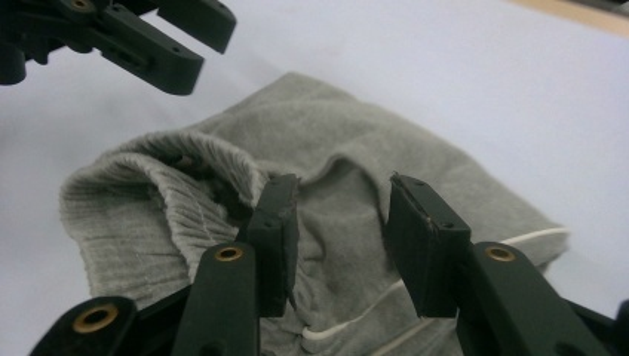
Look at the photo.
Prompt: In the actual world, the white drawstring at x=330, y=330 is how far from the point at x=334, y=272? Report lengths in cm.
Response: roughly 3.0 centimetres

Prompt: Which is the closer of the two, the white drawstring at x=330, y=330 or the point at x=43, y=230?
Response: the white drawstring at x=330, y=330

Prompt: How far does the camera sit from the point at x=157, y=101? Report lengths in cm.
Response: roughly 28.5 centimetres

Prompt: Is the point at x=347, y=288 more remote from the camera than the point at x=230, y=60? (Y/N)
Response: N

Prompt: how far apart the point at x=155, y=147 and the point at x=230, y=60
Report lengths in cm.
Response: roughly 16.8 centimetres

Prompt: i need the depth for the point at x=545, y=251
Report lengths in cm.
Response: roughly 16.6 centimetres

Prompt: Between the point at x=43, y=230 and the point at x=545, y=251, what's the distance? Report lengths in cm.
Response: roughly 30.6 centimetres

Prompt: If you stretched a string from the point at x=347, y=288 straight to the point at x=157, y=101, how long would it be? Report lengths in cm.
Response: roughly 23.5 centimetres

